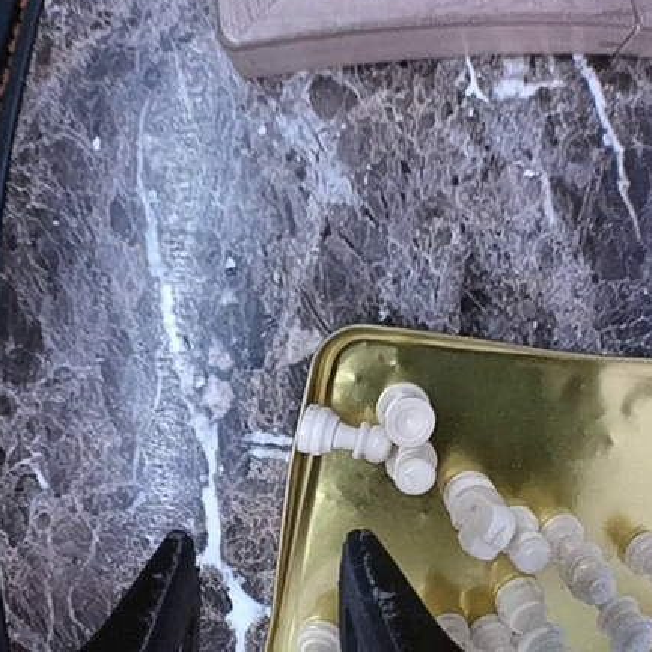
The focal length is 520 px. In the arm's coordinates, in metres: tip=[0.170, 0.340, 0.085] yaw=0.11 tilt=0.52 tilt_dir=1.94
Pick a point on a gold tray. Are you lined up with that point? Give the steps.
Gold tray: pixel (643, 428)
Going straight down, the gripper lands at: (302, 463)
Gap right in the picture ≈ 0.122 m
Gap up in the picture ≈ 0.006 m
Picture right, in the arm's axes = (cos(yaw), sin(yaw)) = (cos(0.11), sin(0.11)) = (0.994, 0.110)
Picture up, in the arm's axes = (-sin(yaw), cos(yaw)) = (-0.110, 0.994)
Move = gap right × picture right + gap up × picture up = 0.122 × (0.994, 0.110) + 0.006 × (-0.110, 0.994) = (0.121, 0.019) m
New position = tip + move = (0.170, 0.340) + (0.121, 0.019) = (0.291, 0.359) m
Distance to move = √(0.121² + 0.019²) = 0.122 m
Lined up (within 0.02 m)? 0.122 ≥ 0.02, so no
